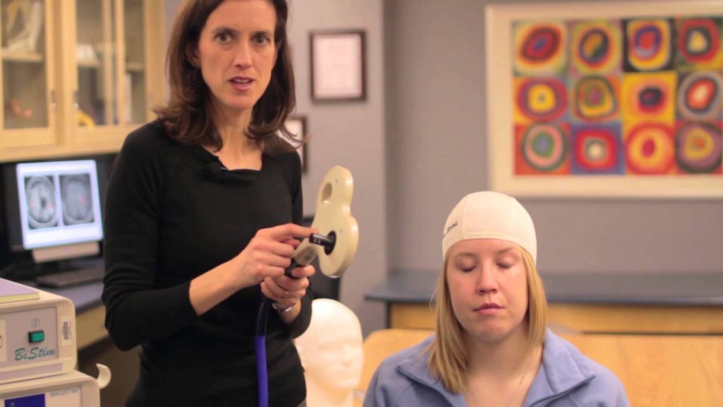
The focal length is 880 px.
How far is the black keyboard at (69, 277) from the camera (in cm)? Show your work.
Edges: (36, 284), (103, 272)
Physical size ≈ 26.4 cm
Apparent size = √((103 − 36)² + (284 − 272)²) = 68 px
Depth = focal length × physical size ÷ apparent size = 880 × 26.4 ÷ 68 = 341.6 cm
